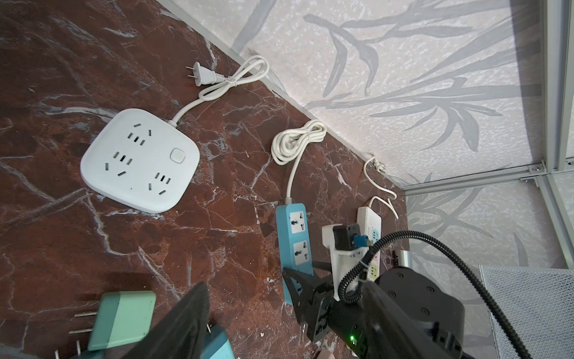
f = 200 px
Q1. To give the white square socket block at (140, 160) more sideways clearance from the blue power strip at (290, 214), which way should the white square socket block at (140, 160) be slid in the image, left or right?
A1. left

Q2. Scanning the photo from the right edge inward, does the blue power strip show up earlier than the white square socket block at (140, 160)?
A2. yes

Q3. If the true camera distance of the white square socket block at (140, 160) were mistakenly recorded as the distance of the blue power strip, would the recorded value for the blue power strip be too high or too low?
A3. too low

